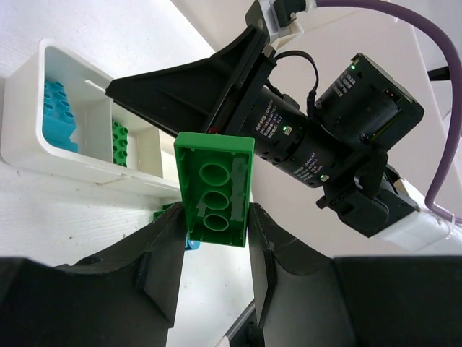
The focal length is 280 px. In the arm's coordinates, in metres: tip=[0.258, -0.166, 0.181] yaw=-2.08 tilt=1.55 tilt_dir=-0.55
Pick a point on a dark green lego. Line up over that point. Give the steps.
Dark green lego: at (214, 163)
Spot straight below the gripper: (10, 260)
Error right in the picture ≈ -0.037 m (measured parallel to the ground, though from here the point appears right of the landing spot)
Error up in the picture ≈ -0.003 m
Picture right, in the arm's axes = (cos(yaw), sin(yaw)) = (cos(-2.08), sin(-2.08)) = (-0.487, -0.873)
Picture up, in the arm's axes = (-sin(yaw), cos(yaw)) = (0.873, -0.487)
Move = error right × picture right + error up × picture up = -0.037 × (-0.487, -0.873) + (-0.003) × (0.873, -0.487) = (0.015, 0.034) m
New position = tip + move = (0.258, -0.166) + (0.015, 0.034) = (0.273, -0.132) m
Distance to move = √(0.015² + 0.034²) = 0.037 m
Already lined up (within 0.02 m)? 0.037 ≥ 0.02, so no
